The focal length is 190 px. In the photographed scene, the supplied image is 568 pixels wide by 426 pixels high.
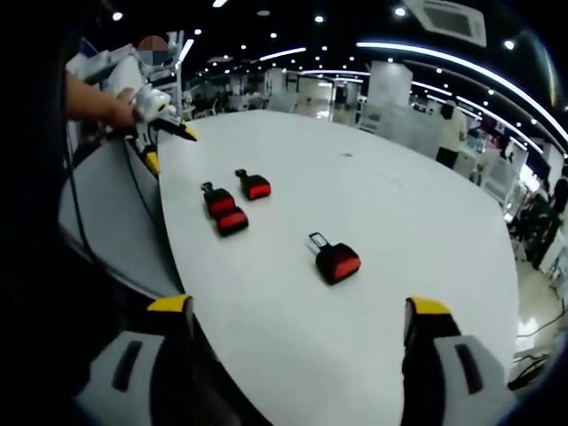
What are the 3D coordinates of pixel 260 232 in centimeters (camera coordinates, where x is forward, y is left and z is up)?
(30.3, 4.9, -2.3)

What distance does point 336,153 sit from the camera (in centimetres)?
65.0

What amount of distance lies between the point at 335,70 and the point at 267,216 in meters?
5.99

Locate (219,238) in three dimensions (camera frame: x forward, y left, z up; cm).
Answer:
(28.7, 11.4, -3.3)

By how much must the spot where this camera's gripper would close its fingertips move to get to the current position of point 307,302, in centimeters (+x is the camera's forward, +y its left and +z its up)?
(8.5, -1.7, -4.0)

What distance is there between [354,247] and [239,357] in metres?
0.23

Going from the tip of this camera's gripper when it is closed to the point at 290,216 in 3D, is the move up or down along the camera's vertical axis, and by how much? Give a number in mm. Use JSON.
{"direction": "up", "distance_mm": 65}

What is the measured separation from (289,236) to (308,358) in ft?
0.61

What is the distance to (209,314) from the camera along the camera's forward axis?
18.6 centimetres

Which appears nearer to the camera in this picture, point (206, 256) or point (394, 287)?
point (394, 287)

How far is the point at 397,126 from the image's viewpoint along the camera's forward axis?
1.00 meters

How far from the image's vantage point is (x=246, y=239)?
0.29 metres

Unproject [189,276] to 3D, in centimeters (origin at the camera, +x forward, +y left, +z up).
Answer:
(22.4, 13.9, -8.1)

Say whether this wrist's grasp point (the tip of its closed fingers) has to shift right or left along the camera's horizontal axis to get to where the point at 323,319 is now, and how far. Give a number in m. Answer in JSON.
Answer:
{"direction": "right", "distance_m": 0.034}

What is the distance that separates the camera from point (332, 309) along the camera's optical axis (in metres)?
0.20

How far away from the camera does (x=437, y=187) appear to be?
511mm

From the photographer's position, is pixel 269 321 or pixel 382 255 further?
pixel 382 255

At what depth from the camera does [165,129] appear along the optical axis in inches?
13.41

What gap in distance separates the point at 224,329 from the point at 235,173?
38.4cm

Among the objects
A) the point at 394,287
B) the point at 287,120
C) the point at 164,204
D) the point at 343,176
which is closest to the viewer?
the point at 394,287

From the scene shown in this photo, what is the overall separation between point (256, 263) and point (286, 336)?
0.366 ft

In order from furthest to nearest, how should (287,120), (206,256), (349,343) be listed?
(287,120)
(206,256)
(349,343)

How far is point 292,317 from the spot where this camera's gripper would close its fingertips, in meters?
0.09

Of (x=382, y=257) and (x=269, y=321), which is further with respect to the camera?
(x=382, y=257)

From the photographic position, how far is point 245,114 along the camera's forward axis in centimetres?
150.6

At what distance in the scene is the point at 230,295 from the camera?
209 mm

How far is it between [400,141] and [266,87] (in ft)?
16.34
